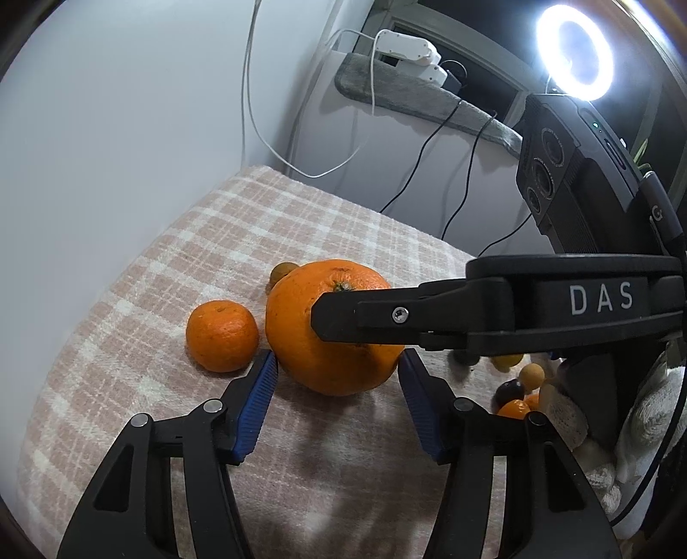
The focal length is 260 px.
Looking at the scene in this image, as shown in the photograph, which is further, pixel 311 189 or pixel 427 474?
pixel 311 189

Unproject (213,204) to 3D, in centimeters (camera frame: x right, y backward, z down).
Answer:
(-11.9, -22.3, -7.8)

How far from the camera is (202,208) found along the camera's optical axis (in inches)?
8.50

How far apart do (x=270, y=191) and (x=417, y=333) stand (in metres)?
0.248

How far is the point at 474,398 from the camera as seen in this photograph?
0.167m

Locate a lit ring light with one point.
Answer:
(574, 53)

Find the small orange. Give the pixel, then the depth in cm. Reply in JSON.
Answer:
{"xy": [222, 336], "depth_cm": 11.6}

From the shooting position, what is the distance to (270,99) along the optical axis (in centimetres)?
27.2

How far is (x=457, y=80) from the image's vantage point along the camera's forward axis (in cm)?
34.7

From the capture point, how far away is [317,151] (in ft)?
1.460

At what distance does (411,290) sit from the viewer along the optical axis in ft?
0.262

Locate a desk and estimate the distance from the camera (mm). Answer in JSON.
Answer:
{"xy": [326, 224], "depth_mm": 260}

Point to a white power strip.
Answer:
(408,49)

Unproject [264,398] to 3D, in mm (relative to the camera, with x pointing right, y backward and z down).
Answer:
(-30, -97, 45)

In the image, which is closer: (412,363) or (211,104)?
(412,363)

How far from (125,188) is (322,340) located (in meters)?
0.155

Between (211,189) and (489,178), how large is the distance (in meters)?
0.468

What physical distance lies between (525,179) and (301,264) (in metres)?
0.171

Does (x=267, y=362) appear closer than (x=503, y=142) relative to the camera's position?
Yes

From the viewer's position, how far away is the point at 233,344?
0.118 metres

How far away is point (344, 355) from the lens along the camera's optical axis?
10.6cm
